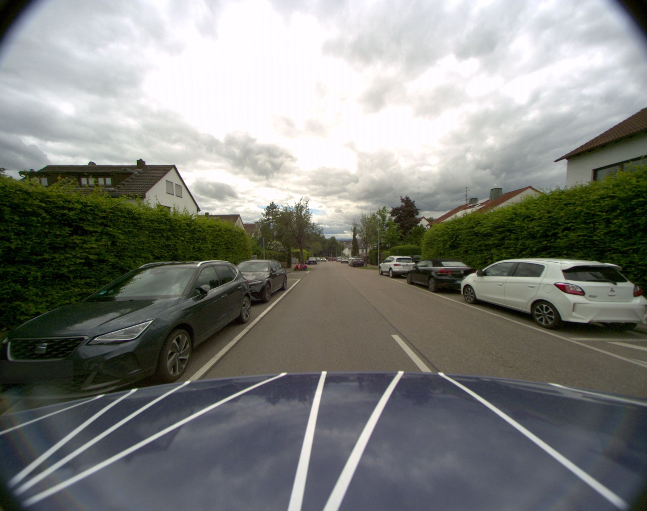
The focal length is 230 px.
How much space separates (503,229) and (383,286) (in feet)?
20.3

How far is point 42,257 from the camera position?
14.2 ft

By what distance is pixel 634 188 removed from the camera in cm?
590

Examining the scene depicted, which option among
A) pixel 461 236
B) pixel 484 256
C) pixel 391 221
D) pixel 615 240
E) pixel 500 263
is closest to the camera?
pixel 615 240

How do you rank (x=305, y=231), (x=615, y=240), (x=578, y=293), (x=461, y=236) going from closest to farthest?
(x=578, y=293) < (x=615, y=240) < (x=461, y=236) < (x=305, y=231)

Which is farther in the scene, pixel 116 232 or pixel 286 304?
pixel 286 304

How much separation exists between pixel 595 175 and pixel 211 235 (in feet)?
72.6

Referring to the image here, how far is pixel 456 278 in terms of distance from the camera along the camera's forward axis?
873cm

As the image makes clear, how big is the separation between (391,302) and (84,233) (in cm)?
877

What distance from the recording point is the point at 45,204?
13.9ft

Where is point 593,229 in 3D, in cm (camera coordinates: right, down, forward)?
(840, -88, 710)

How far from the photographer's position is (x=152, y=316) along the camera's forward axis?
2977mm

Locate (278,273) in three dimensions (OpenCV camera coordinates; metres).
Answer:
(-2.06, 0.69, 10.03)

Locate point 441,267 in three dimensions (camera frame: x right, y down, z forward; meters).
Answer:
(4.79, 0.40, 9.34)

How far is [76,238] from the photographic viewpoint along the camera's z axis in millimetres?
5322

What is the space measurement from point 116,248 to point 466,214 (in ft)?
56.8

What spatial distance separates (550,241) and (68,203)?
14.4m

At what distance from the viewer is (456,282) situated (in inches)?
342

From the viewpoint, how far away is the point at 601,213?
676 centimetres

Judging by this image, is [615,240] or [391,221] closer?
[615,240]

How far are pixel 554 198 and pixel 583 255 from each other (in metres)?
2.87

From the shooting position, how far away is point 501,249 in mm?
10757

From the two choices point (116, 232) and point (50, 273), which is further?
point (116, 232)
